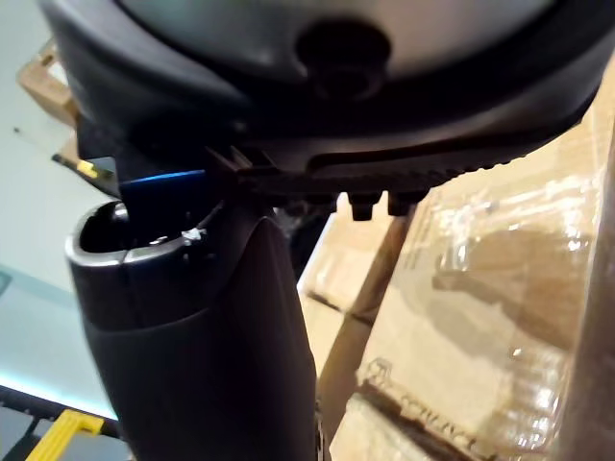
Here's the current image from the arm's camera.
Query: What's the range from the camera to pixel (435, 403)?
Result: 12.8cm
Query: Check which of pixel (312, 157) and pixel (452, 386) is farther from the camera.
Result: pixel (452, 386)
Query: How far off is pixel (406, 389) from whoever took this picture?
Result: 14.2cm
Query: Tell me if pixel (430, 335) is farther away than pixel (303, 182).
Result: yes
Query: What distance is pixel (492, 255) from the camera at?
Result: 14.3cm
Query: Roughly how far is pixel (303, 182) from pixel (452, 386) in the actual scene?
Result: 11.7cm
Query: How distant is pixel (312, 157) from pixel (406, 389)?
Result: 13.0cm
